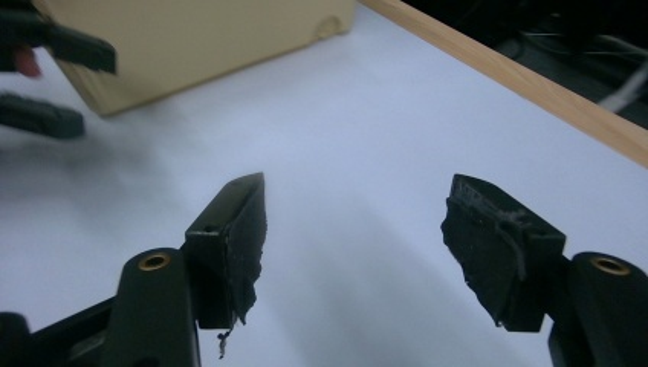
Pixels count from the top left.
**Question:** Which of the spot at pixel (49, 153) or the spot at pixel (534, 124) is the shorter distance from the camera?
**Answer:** The spot at pixel (49, 153)

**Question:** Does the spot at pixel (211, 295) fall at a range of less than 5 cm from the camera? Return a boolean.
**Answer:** False

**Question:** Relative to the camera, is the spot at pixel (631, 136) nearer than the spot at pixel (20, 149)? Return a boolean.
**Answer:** False

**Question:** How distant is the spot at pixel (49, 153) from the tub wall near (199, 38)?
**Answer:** 17.5 cm

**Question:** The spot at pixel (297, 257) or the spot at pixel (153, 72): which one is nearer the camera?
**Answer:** The spot at pixel (297, 257)

